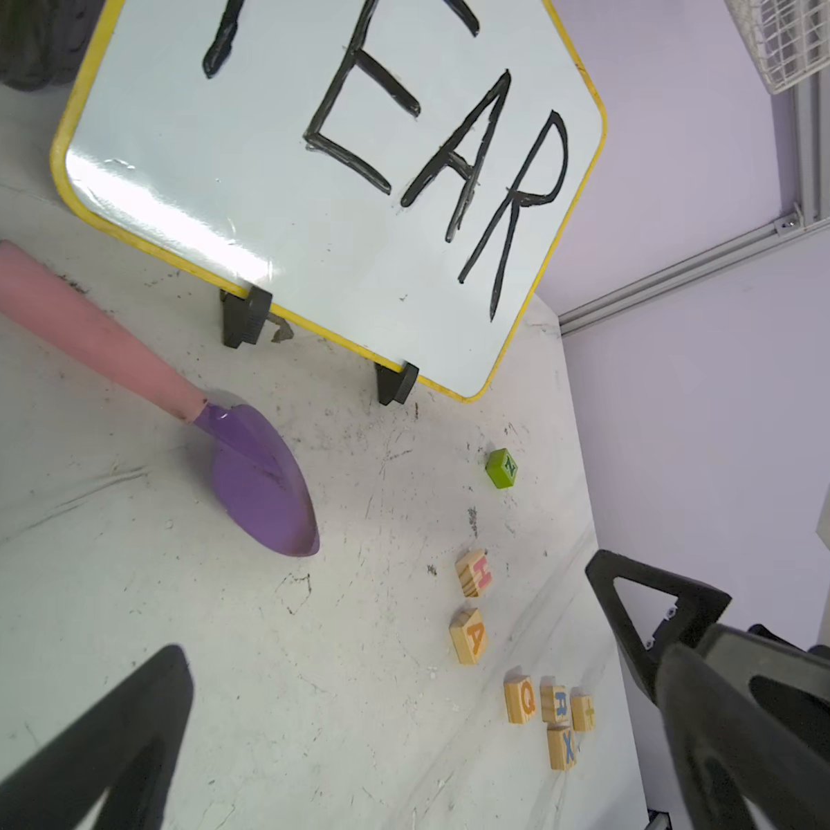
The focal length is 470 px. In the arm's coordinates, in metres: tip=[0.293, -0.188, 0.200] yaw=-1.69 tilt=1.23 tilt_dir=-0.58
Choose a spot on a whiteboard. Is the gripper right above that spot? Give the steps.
Whiteboard: at (259, 128)
Where the gripper would land: (85, 690)
Gap right in the picture ≈ -0.027 m (as if seen from straight overhead; perspective puts the point's pixel right of the landing spot)
Gap up in the picture ≈ 0.251 m
Picture right, in the arm's axes = (cos(yaw), sin(yaw)) = (cos(-1.69), sin(-1.69)) = (-0.119, -0.993)
Picture up, in the arm's axes = (-sin(yaw), cos(yaw)) = (0.993, -0.119)
Move = gap right × picture right + gap up × picture up = -0.027 × (-0.119, -0.993) + 0.251 × (0.993, -0.119) = (0.252, -0.003) m
Target = tip + move = (0.293, -0.188) + (0.252, -0.003) = (0.545, -0.191) m
Distance to move = √(0.252² + (-0.003)²) = 0.252 m
Lined up (within 0.02 m)? 0.252 ≥ 0.02, so no
